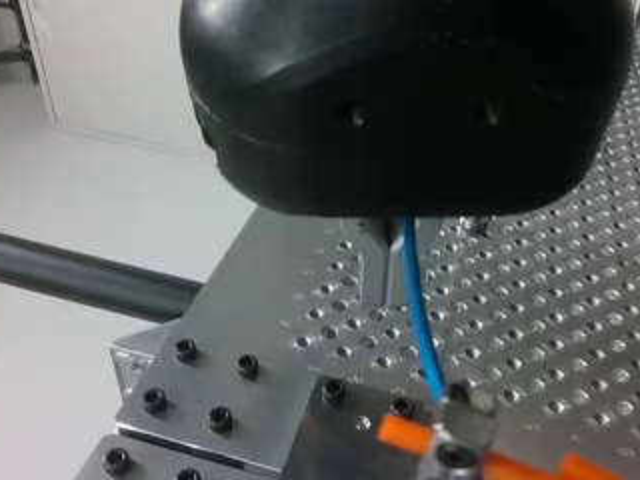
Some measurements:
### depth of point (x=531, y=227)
Roughly 38.3 cm from the viewpoint.

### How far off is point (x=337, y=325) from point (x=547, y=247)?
Roughly 14.8 cm.

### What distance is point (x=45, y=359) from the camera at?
118.4 cm.

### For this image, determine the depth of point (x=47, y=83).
Depth: 169.9 cm.

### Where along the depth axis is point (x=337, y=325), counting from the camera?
Somewhere near 30.7 cm.

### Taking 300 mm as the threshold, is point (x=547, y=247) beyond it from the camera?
Yes

